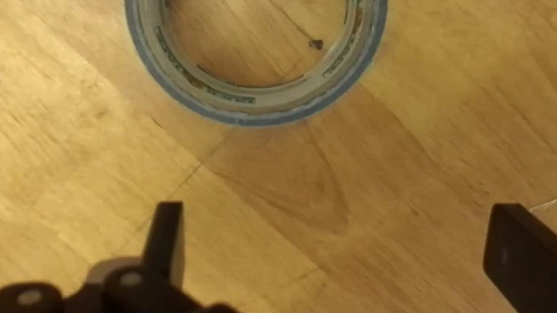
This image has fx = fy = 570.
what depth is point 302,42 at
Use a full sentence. Along the camera's viewing axis, point 302,42 is 249 millimetres out.
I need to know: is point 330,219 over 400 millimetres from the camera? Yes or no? No
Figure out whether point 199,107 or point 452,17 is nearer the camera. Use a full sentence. In the depth comparison of point 452,17 and point 199,107, the closer one is point 199,107.
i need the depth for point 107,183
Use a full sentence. The estimated depth of point 107,183 from the camera is 264 millimetres.
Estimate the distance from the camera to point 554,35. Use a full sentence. The picture puts point 554,35 at a depth of 251 millimetres.
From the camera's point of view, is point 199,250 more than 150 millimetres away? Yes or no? Yes
